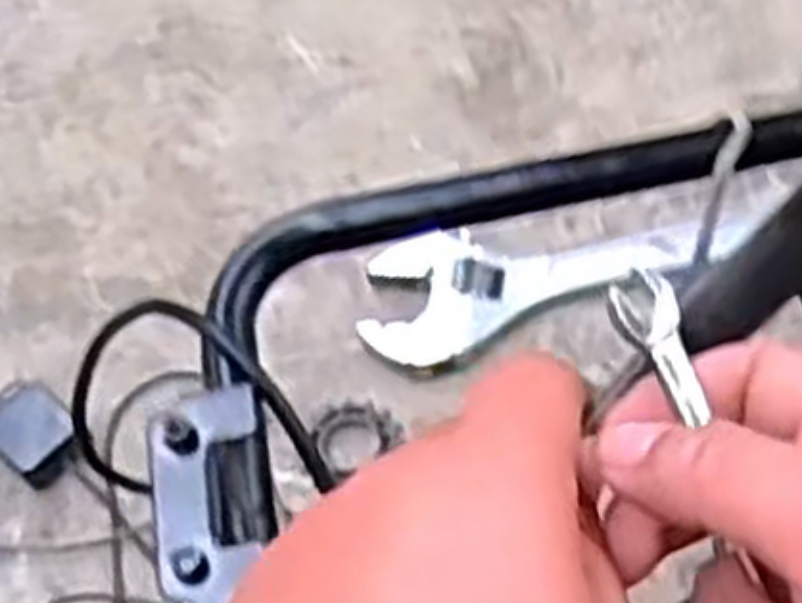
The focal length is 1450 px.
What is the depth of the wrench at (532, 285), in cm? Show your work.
Opposite edges: (363, 346), (756, 215)
Real span across the view ≈ 27.2 cm
Apparent span = √((756 - 363)² + (346 - 215)²) = 414 px
Depth = focal length · real span / apparent span = 1450 · 27.2 / 414 = 95.3 cm
